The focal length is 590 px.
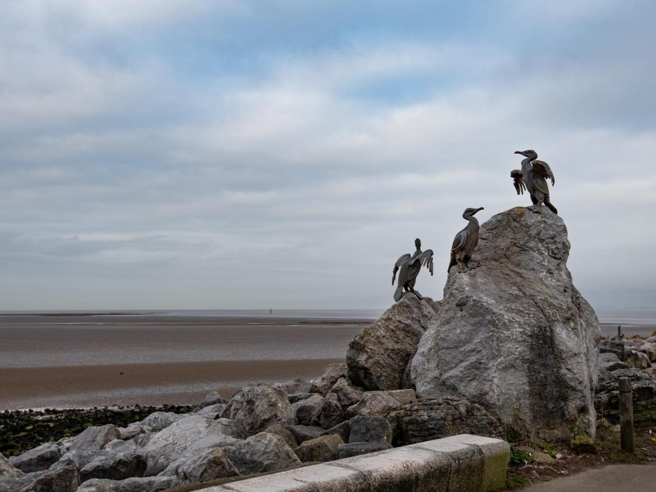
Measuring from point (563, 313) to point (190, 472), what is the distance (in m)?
5.70

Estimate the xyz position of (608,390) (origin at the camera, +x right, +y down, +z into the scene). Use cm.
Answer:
(485, 249, 1018)

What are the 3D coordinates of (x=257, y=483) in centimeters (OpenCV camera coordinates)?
(-57, 192, 482)

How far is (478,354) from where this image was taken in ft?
28.1

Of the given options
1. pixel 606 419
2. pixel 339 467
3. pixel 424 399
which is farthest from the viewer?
pixel 606 419

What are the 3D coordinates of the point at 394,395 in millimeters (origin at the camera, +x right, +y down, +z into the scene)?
(1067, 2380, 9449)

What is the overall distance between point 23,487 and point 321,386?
686 cm

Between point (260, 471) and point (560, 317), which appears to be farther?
point (560, 317)

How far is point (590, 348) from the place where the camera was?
937 cm

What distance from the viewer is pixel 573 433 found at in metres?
8.28

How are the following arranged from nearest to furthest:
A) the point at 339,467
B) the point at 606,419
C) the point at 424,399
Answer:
1. the point at 339,467
2. the point at 424,399
3. the point at 606,419

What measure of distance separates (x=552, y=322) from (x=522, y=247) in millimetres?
1519

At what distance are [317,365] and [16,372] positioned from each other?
1117 centimetres

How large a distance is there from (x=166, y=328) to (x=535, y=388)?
169ft

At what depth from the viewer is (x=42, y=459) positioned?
8.54 m

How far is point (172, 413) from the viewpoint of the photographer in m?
12.1

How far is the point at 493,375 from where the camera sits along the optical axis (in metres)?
8.25

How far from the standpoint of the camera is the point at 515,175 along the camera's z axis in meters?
10.0

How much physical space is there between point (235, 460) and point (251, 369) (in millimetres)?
16010

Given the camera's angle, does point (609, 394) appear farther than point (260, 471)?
Yes

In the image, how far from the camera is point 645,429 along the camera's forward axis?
31.2ft

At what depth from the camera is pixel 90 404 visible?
15.8m
